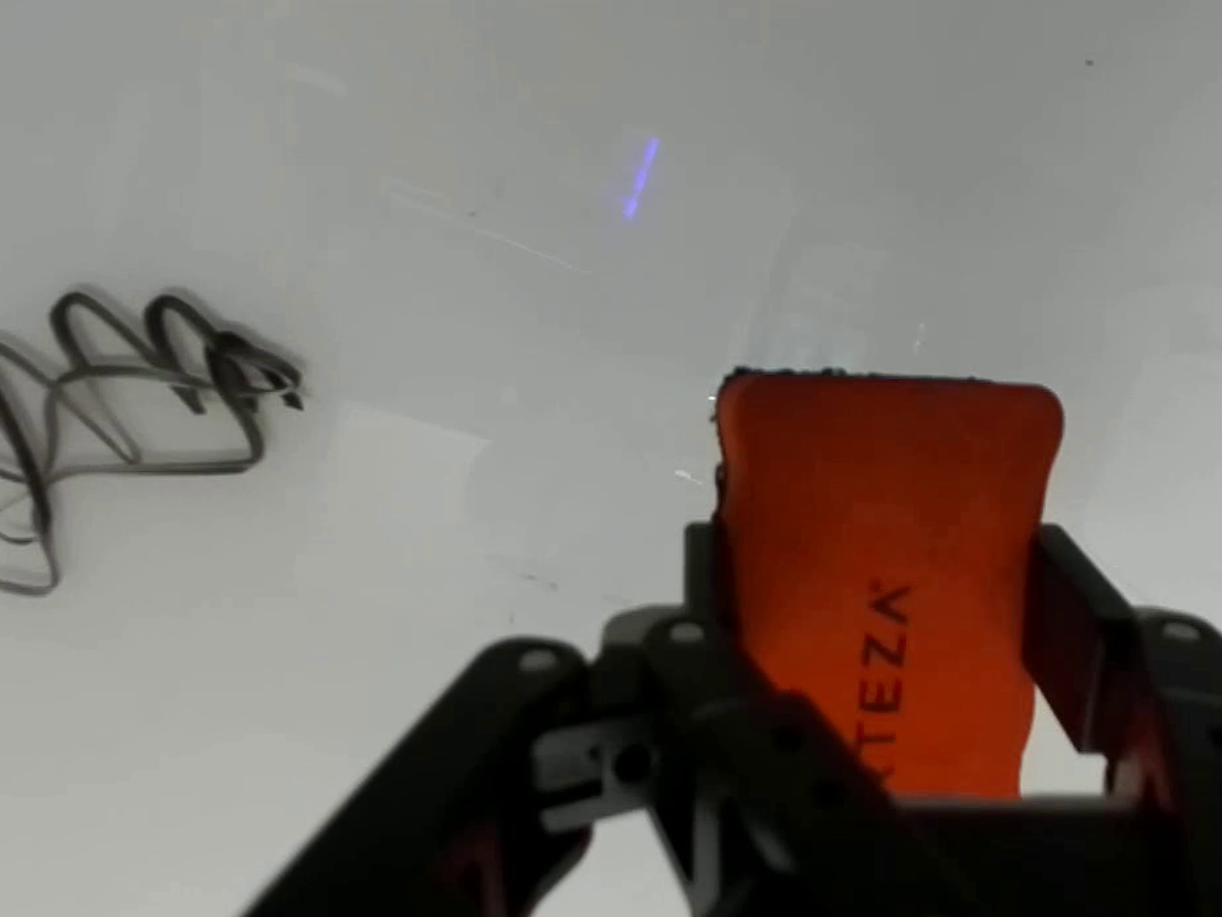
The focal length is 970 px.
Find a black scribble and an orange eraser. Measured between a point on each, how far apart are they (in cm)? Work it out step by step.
Black scribble: pixel (249, 374), depth ≈ 27.0 cm
Orange eraser: pixel (887, 469), depth ≈ 14.6 cm
Gap across the image ≈ 15.6 cm
Depth gap = 27.0 − 14.6 = 12.4 cm
Straight-line distance = √(gap across the image² + depth gap²) = √(15.6² + 12.4²) = 19.9 cm
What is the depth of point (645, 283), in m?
0.27
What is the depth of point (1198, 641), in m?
0.12
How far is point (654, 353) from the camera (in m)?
0.27
